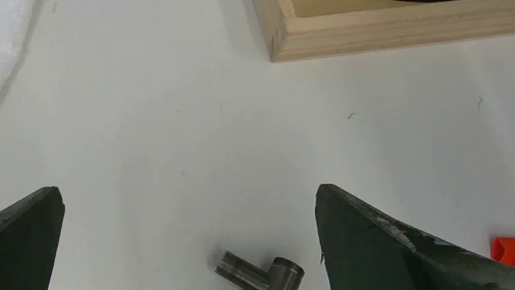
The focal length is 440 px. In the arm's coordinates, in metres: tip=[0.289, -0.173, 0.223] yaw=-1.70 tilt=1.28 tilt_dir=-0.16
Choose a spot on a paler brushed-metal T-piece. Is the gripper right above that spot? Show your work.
Paler brushed-metal T-piece: pixel (272, 286)
Where the gripper would land: (162, 270)
Offset right in the image ≈ 0.081 m
Offset up in the image ≈ -0.014 m
Image right, in the arm's axes = (cos(yaw), sin(yaw)) = (cos(-1.70), sin(-1.70)) = (-0.129, -0.992)
Image up, in the arm's axes = (-sin(yaw), cos(yaw)) = (0.992, -0.129)
Move = offset right × image right + offset up × image up = 0.081 × (-0.129, -0.992) + (-0.014) × (0.992, -0.129) = (-0.024, -0.079) m
Target = tip + move = (0.289, -0.173) + (-0.024, -0.079) = (0.265, -0.252) m
Length of the move = √((-0.024)² + (-0.079)²) = 0.083 m
Lined up (within 0.02 m)? 0.083 ≥ 0.02, so no
